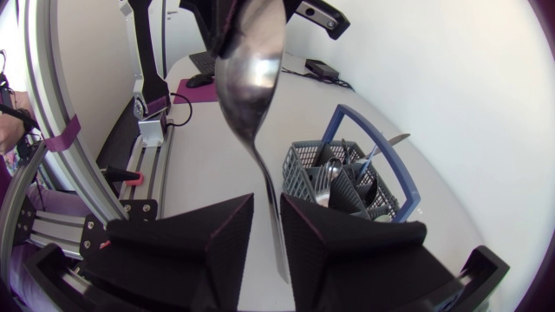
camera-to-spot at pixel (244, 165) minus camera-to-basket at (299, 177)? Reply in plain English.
The front-to-back separation from the basket at (299, 177) back to the spot at pixel (244, 165) is 14.5 centimeters.
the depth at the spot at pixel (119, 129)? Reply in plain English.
The camera sees the spot at pixel (119, 129) at a depth of 167.9 centimeters.
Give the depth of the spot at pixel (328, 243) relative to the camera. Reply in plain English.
Relative to the camera, the spot at pixel (328, 243) sits at a depth of 3.9 centimeters.
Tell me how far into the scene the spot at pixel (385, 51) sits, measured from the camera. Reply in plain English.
The distance between the lens and the spot at pixel (385, 51) is 76.0 centimeters.
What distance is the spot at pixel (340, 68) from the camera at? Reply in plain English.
The depth of the spot at pixel (340, 68) is 112.2 centimeters.
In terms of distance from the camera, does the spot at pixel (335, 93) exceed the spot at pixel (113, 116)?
No.
